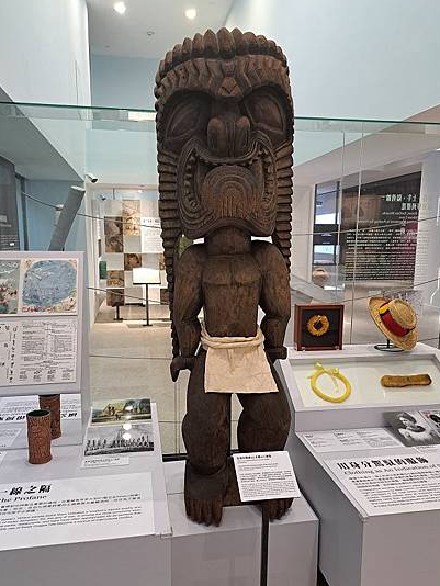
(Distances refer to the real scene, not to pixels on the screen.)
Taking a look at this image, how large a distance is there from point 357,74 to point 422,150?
108cm

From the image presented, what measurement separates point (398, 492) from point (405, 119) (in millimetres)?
2415

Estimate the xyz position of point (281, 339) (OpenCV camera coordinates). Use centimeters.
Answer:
(21, 16, 151)

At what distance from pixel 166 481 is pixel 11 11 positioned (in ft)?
8.42

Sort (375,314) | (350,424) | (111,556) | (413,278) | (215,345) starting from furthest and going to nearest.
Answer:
1. (413,278)
2. (375,314)
3. (350,424)
4. (215,345)
5. (111,556)

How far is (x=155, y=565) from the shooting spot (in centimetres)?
120

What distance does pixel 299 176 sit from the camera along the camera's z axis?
11.8ft

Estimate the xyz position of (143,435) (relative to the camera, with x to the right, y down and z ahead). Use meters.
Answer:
(-0.31, 0.57, 1.79)

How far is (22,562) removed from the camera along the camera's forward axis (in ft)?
3.72

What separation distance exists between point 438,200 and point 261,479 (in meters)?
2.24

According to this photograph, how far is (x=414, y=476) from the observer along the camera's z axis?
149 centimetres

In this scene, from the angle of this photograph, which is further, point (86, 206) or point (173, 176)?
point (86, 206)

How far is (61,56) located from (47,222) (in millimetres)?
2168

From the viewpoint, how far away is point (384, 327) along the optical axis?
2.13 metres

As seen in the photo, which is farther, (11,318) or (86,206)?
(86,206)

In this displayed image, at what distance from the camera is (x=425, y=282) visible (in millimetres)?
2775

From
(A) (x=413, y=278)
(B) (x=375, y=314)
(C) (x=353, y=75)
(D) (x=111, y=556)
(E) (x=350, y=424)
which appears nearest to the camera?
(D) (x=111, y=556)

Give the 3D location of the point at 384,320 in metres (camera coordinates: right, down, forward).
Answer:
(0.77, 0.13, 2.13)

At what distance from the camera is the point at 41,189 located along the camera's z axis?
3.53m

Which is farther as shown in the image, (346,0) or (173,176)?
(346,0)

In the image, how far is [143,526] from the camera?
1.22 meters

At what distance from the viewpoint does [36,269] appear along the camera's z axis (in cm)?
174

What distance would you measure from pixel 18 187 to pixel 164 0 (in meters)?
3.92
